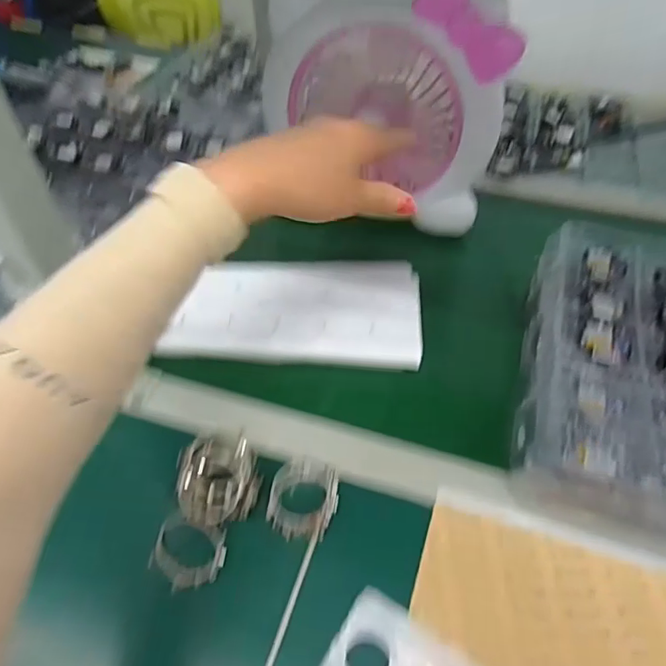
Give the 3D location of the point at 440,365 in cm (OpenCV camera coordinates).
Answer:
(14.6, 4.4, 70.9)

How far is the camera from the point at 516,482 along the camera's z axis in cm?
39.4

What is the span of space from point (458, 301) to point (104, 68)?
30.66 inches

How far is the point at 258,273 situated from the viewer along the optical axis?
55.6 centimetres

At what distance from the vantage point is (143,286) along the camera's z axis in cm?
23.8

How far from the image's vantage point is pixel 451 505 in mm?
402

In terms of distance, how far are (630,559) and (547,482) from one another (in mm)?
71

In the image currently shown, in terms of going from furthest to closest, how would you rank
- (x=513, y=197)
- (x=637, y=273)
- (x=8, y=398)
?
(x=513, y=197)
(x=637, y=273)
(x=8, y=398)

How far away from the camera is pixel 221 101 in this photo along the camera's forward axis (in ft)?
2.67

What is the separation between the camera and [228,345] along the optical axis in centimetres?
49.1

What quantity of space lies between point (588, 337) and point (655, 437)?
0.10 meters

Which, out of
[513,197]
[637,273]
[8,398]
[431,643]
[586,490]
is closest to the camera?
[8,398]

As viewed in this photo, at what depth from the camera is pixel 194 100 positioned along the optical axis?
800 mm

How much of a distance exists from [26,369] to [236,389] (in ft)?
0.98

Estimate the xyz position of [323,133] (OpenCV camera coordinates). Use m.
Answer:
(-0.006, -0.115, 0.301)

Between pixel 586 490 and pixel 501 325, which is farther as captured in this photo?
pixel 501 325

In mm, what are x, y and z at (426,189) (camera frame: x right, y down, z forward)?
(104, -160, 581)

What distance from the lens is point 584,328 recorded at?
18.28 inches

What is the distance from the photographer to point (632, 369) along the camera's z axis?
0.44 metres

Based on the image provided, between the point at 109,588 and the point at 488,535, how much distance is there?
35.1 cm

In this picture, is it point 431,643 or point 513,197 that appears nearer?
point 431,643

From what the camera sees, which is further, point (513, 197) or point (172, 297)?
point (513, 197)

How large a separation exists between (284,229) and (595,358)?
0.41m
